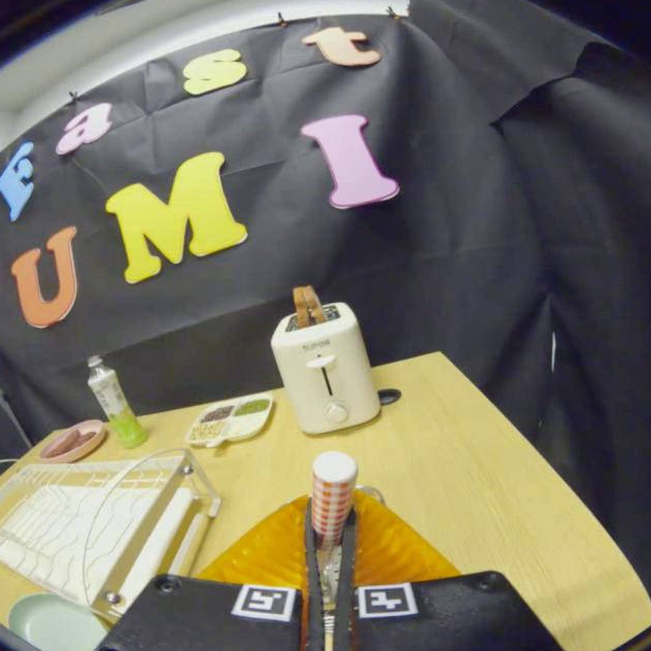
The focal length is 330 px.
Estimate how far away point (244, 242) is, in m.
0.67
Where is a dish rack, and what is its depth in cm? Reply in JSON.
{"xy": [91, 525], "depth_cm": 28.4}
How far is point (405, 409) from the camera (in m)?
0.48
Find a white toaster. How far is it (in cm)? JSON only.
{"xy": [319, 350], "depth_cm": 40.4}
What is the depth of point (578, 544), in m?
0.16
